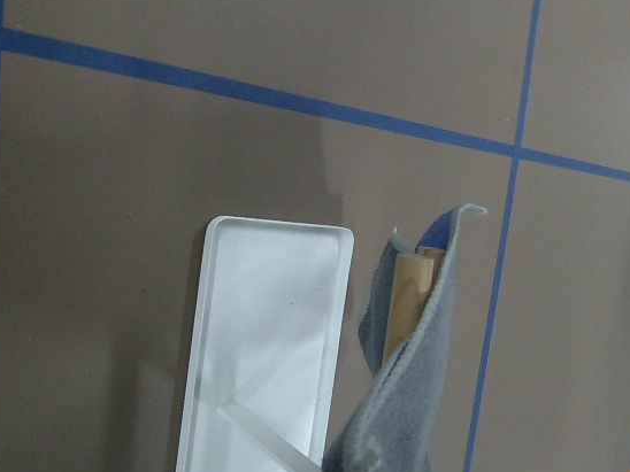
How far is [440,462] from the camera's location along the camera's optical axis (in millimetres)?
472

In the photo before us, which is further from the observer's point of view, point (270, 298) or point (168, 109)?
point (270, 298)

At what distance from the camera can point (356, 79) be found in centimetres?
35.3

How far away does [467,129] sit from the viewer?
1.399 feet

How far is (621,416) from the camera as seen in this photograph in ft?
2.259

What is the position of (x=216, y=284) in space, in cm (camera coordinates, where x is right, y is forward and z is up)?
(-5.8, 31.2, -2.8)

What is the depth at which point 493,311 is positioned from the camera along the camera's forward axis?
19.12 inches

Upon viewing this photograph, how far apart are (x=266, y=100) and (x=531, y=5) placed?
27.6 cm

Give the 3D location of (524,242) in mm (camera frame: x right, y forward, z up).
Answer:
(193, 499, -6)

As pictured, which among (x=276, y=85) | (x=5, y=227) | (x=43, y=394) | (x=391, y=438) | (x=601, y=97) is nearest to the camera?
(x=391, y=438)

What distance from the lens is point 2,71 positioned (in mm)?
231

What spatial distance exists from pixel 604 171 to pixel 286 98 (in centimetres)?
40.1

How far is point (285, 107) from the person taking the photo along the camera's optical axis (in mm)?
323

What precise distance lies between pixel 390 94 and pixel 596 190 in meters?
0.309

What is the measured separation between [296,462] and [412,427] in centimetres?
10.3

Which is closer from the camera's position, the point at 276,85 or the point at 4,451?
the point at 4,451

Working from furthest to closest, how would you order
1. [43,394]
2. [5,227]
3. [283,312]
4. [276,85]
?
[283,312] > [276,85] > [43,394] > [5,227]

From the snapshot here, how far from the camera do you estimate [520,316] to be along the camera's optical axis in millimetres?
512

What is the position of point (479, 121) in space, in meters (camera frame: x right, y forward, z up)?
(0.132, 0.434, 0.092)

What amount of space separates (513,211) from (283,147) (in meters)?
0.251

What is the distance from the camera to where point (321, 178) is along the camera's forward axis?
1.140ft

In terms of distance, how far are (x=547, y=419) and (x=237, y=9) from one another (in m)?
0.516

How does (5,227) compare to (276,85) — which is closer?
(5,227)
